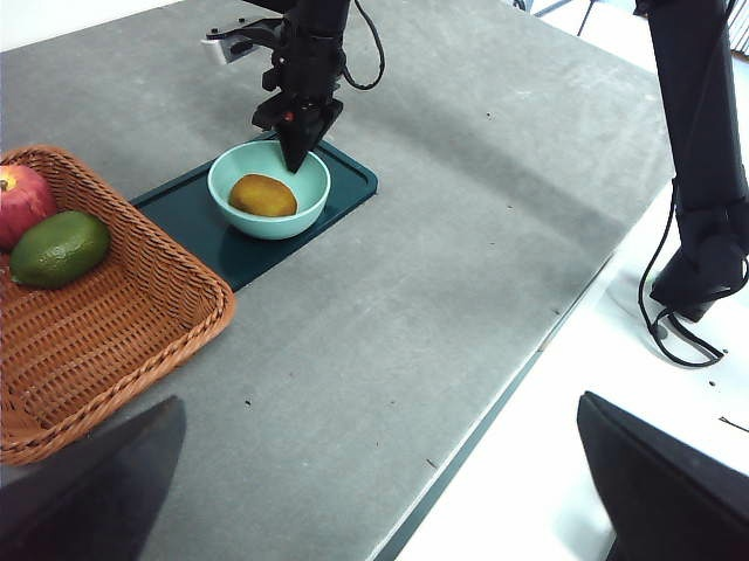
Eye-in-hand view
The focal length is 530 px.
(1) Measure the sideways offset of the brown wicker basket at (87, 344) from the jaws.
Solution: left 24.9 cm
(2) In which direction and by how much should the end effector translate sideways to align with the green fruit at (59, 250)?
Solution: left 27.4 cm
(3) What is the depth value of the brown wicker basket at (87, 344)?
Solution: ~44.7 cm
